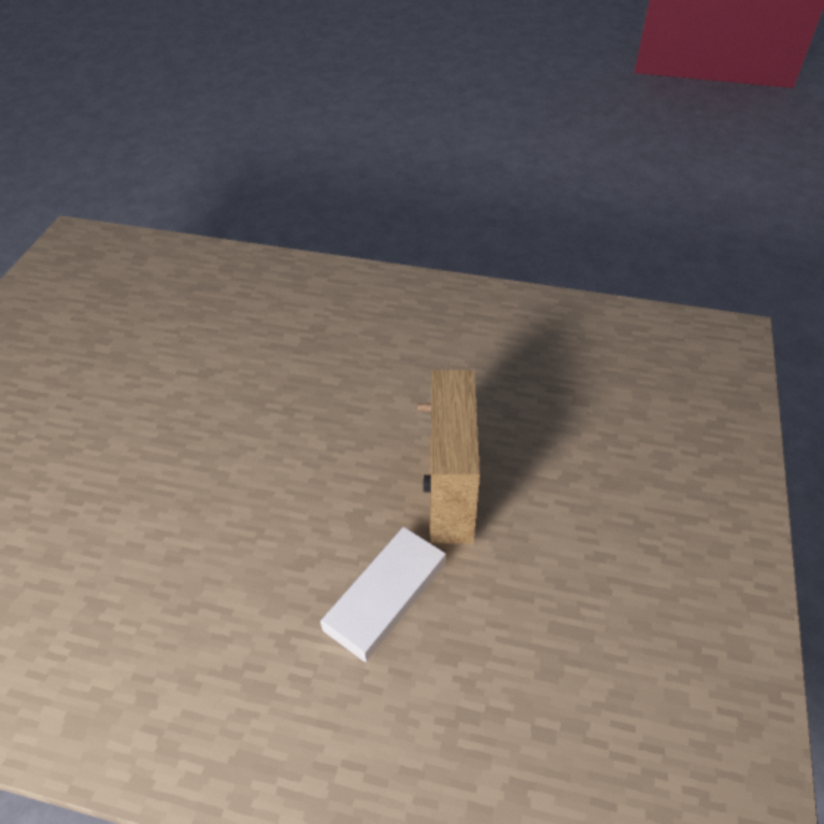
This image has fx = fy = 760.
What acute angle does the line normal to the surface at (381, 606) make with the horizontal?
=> 90 deg
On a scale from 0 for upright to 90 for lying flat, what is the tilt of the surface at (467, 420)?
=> 90 deg
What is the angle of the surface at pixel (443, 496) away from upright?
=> 0 deg
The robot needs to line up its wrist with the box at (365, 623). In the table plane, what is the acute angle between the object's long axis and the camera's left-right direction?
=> 53 deg
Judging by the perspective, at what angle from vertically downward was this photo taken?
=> 41 deg
